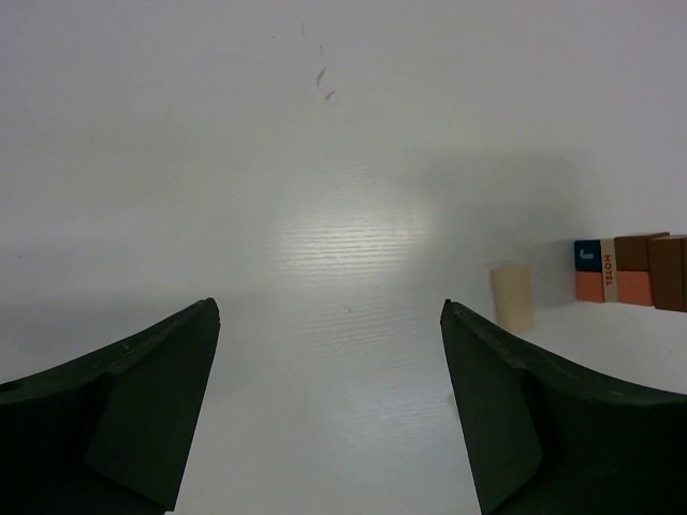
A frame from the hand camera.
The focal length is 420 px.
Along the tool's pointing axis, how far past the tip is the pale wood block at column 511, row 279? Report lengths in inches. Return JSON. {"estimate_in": 5.9}
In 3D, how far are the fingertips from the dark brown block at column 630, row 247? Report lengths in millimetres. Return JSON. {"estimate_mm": 335}
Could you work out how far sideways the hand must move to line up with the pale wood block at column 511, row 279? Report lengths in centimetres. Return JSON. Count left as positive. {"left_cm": -15.8}
